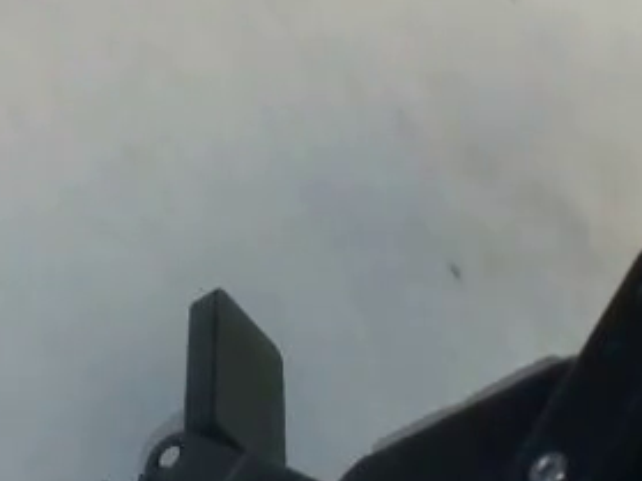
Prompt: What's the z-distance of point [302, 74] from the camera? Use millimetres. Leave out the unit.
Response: 339

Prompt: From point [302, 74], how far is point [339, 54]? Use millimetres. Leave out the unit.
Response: 10

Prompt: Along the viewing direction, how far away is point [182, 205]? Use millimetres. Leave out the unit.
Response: 351

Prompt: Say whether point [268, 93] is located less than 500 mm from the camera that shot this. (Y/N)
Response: Y

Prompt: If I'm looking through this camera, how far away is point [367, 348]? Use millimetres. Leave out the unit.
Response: 366

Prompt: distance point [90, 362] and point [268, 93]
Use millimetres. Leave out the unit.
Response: 87

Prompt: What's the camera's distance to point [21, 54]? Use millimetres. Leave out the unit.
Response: 337

